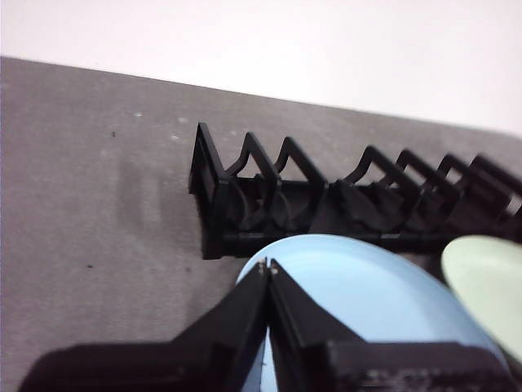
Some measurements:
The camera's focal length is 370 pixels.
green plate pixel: 489,282
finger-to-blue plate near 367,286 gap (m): 0.234
